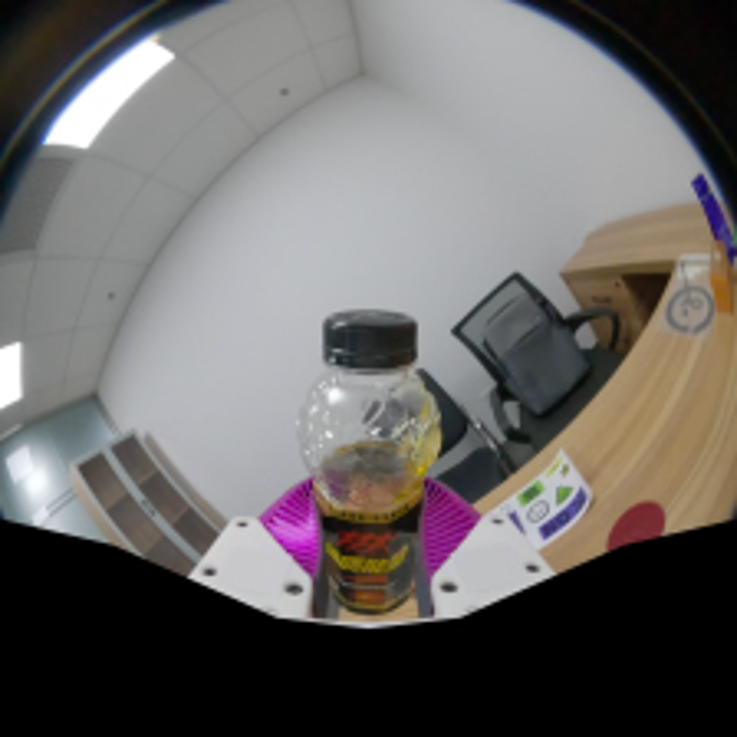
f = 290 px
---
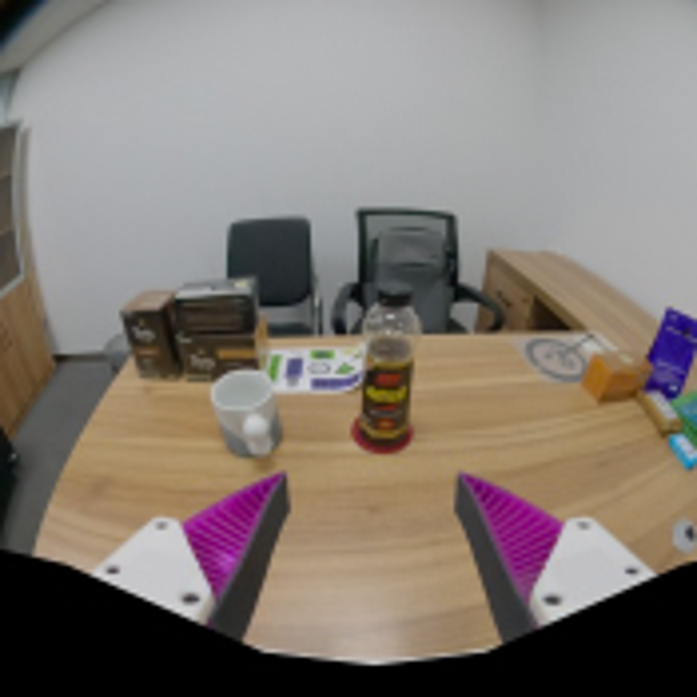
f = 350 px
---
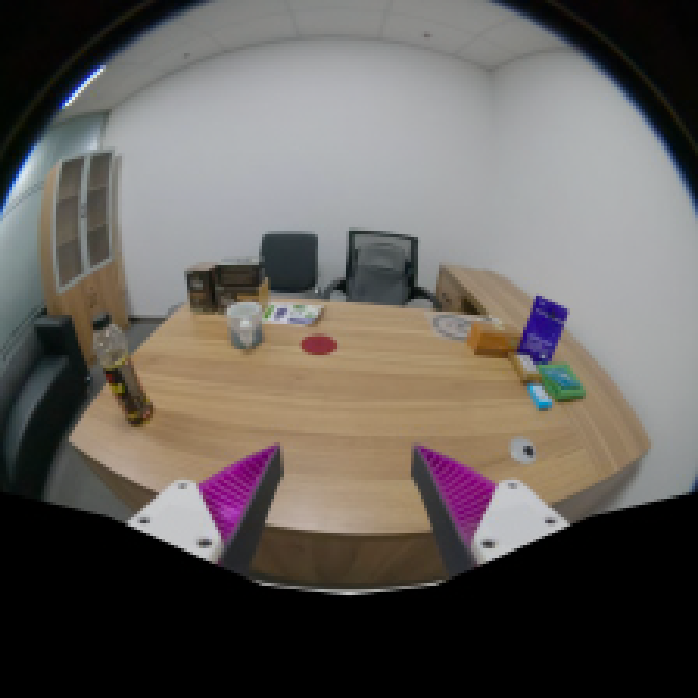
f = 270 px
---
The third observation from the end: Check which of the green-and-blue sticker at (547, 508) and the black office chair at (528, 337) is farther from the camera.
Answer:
black office chair
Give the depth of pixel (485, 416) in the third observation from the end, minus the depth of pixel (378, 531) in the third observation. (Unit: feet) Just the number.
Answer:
4.0
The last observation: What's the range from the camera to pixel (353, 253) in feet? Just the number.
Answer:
5.1
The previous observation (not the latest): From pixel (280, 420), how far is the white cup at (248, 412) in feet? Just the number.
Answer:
0.4
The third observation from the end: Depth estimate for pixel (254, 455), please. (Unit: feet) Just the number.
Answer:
5.7
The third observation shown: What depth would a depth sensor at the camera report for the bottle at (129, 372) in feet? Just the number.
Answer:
1.2
